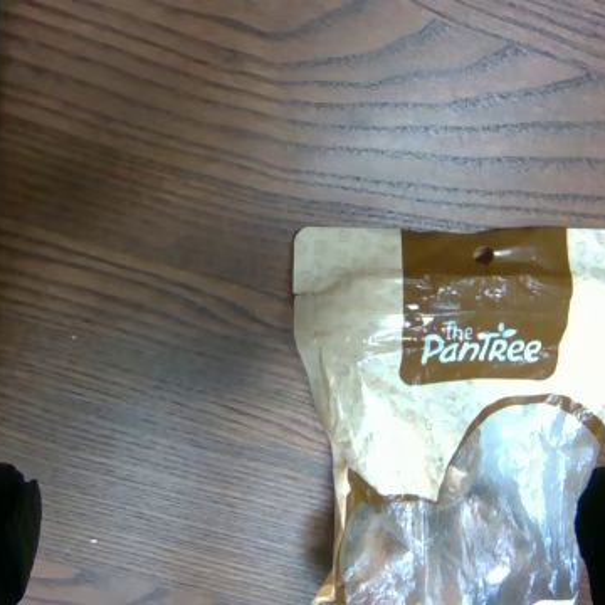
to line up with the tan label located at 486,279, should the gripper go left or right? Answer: Right
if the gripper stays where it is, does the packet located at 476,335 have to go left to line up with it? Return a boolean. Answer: True
